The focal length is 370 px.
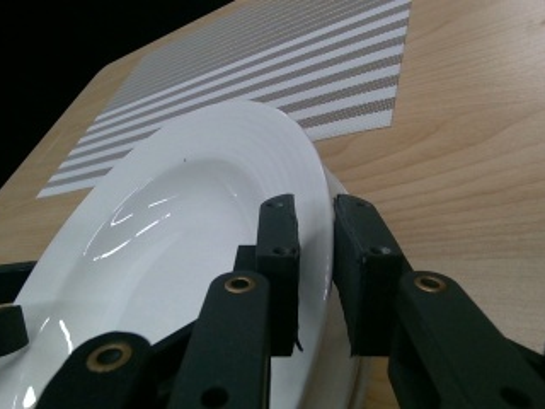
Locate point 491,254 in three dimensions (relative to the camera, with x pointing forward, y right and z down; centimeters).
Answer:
(14.4, 8.7, 2.0)

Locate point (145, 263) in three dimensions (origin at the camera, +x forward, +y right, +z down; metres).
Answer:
(0.211, -0.072, 0.033)

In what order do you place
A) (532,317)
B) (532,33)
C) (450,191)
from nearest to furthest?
(532,317)
(450,191)
(532,33)

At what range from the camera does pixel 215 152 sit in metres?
0.195

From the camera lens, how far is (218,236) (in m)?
0.187

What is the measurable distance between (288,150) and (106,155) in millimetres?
354

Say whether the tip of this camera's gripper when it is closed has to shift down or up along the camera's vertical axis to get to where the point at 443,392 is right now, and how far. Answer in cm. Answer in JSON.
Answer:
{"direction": "down", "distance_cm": 2.0}

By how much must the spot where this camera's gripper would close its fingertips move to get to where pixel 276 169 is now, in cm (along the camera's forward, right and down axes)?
(4.1, -1.0, -2.1)

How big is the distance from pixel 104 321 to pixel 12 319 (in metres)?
0.042

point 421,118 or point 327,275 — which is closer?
point 327,275

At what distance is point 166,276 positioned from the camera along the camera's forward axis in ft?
0.643

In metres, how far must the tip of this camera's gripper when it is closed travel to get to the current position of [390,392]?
0.062

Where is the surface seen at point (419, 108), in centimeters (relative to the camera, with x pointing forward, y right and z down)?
(21.3, 8.6, -5.6)

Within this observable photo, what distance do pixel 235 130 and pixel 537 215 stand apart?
0.450 feet

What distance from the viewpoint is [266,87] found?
0.326 meters

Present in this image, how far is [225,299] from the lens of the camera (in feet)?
0.216

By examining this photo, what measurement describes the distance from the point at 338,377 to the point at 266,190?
0.086 meters

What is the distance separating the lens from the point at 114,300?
0.209 metres

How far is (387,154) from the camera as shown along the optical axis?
20.5 centimetres

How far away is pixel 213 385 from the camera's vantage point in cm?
4.9

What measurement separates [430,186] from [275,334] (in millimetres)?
129

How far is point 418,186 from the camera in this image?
182mm

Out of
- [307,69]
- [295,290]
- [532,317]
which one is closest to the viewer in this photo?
[295,290]

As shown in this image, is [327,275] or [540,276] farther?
[540,276]

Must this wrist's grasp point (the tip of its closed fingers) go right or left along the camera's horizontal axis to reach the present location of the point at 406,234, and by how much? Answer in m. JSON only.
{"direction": "right", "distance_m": 0.050}

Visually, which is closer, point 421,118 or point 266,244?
point 266,244

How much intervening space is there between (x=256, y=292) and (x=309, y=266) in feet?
0.093
